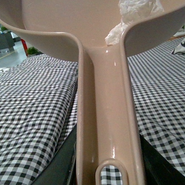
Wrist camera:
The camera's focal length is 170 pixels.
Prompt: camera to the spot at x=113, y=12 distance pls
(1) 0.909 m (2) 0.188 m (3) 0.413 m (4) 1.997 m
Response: 2

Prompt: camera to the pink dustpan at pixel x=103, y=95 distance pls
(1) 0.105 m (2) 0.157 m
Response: 1

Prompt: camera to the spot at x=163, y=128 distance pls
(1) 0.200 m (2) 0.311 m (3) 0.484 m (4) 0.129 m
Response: 3

